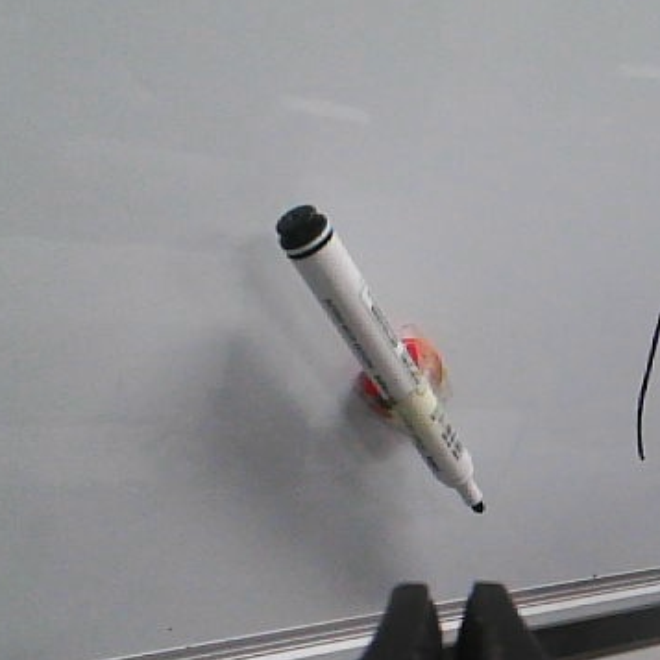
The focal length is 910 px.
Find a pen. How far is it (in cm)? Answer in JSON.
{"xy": [311, 243], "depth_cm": 25.0}
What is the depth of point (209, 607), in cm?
31.0
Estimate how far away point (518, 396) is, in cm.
34.5
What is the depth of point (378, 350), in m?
0.27
